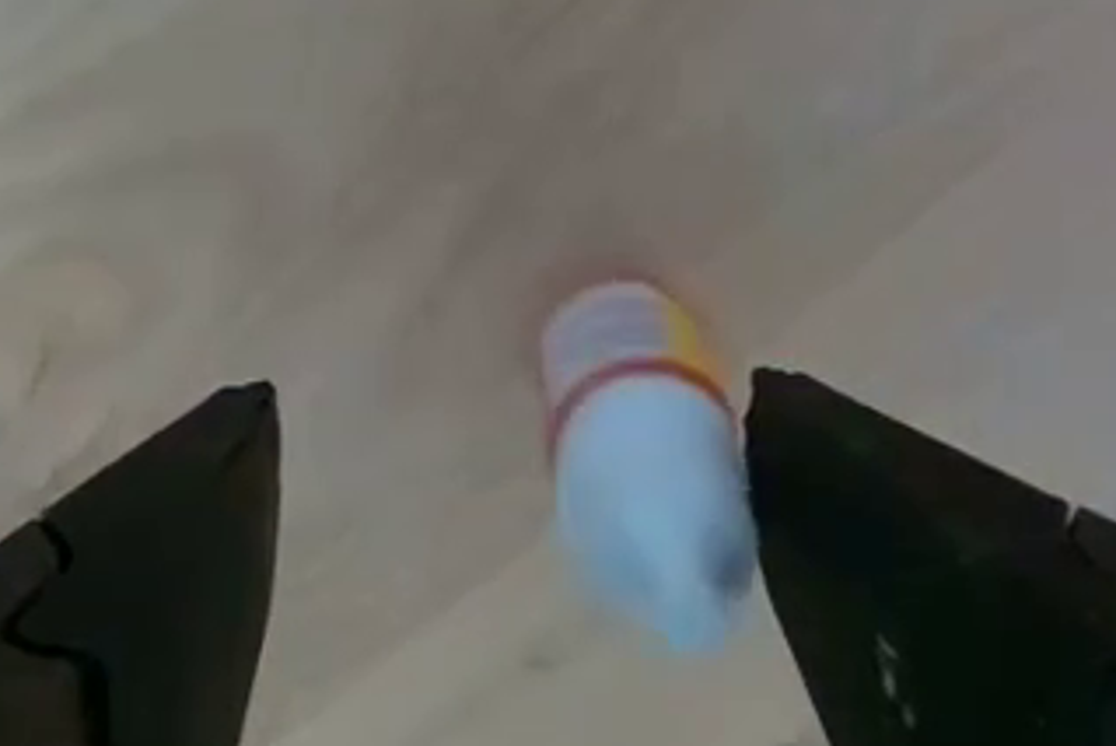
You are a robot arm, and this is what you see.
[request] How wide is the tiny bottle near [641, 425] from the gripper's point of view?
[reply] approx. 1.6 centimeters
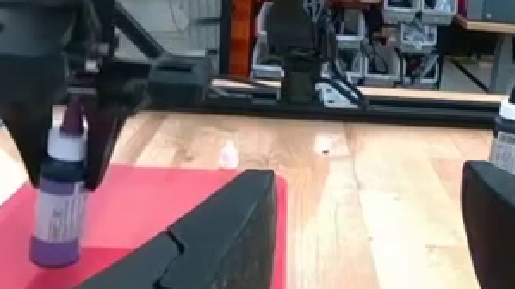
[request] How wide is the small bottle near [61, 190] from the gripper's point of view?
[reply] approx. 2.7 centimeters
